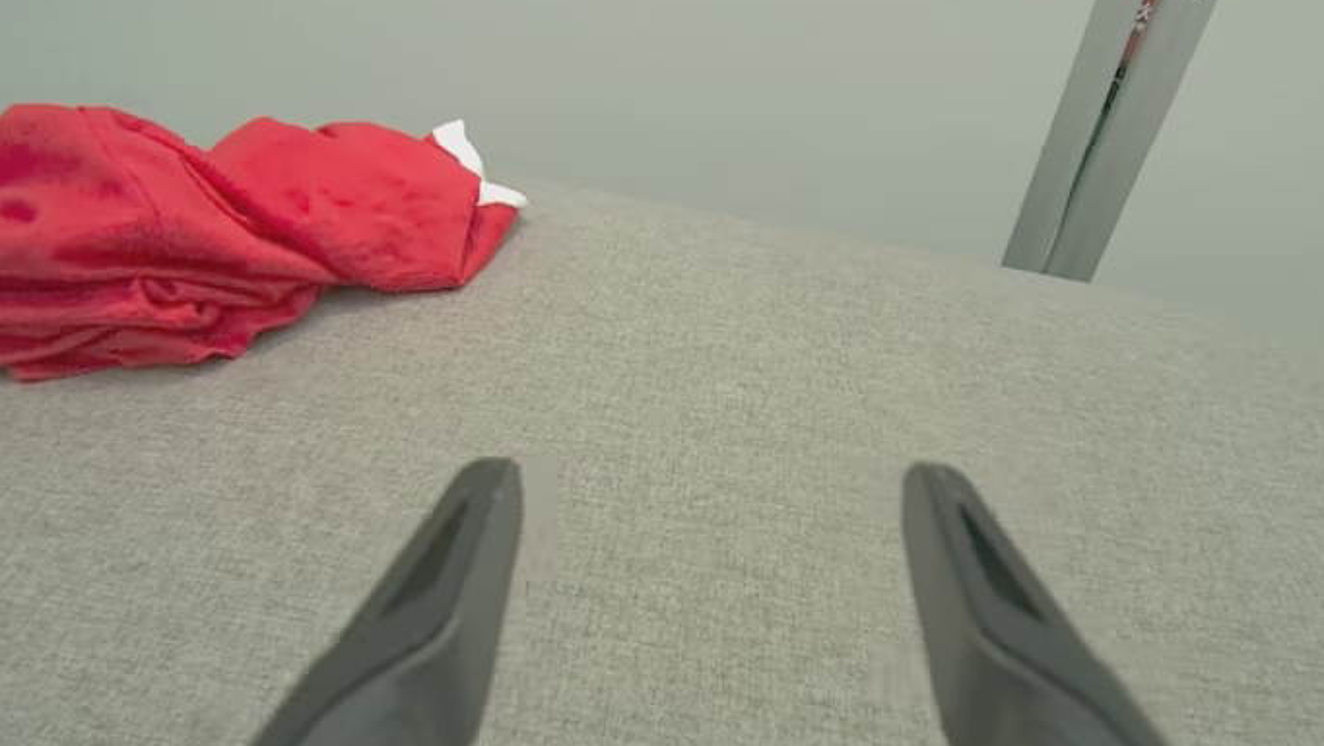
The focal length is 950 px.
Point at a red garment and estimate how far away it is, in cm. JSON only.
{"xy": [82, 245], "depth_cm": 26.1}
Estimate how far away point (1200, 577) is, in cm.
27.0
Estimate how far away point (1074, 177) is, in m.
0.72
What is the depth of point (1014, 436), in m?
0.32
